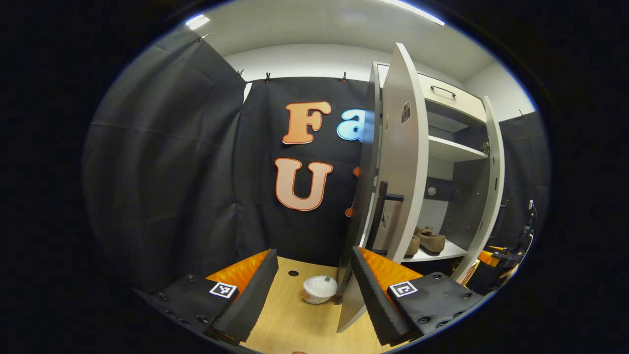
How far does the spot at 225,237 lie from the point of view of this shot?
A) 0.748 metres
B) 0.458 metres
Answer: A
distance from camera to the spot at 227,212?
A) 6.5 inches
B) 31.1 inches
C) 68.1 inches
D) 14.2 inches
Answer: B
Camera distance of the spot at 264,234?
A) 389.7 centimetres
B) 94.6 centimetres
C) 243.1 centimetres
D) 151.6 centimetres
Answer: B
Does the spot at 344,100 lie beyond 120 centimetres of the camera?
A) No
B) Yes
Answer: A
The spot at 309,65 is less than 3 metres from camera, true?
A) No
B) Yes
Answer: B
